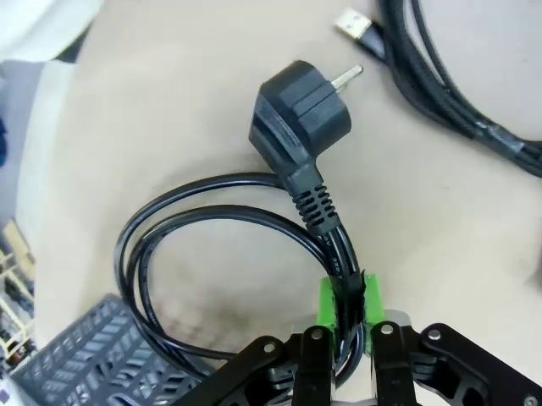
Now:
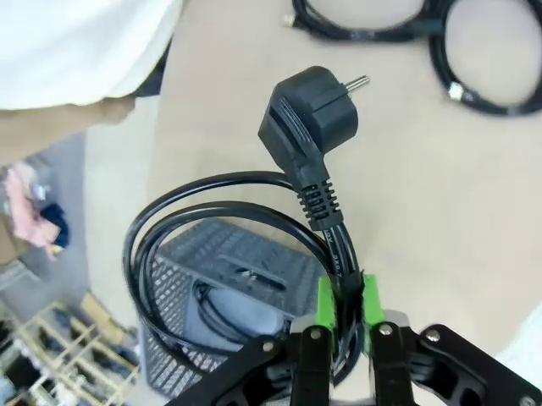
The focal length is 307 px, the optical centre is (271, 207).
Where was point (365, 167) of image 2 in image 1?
hidden
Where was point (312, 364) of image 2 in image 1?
on the gripper
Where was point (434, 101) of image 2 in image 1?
[518, 278]
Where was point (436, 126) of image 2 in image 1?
[498, 310]
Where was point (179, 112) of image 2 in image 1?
[89, 124]
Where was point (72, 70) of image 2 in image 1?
out of view
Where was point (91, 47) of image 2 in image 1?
out of view
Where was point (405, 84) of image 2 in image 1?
[499, 242]
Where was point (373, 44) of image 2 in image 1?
[494, 156]
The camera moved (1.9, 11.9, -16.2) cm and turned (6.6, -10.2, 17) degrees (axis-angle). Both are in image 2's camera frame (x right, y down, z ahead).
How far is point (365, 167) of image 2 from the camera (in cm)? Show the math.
Same point in image 1: hidden, so can't triangulate
Estimated depth ~ 32.0 cm
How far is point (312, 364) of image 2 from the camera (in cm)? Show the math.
Same point in image 1: it moves with the camera, so can't triangulate
Estimated depth ~ 8.6 cm
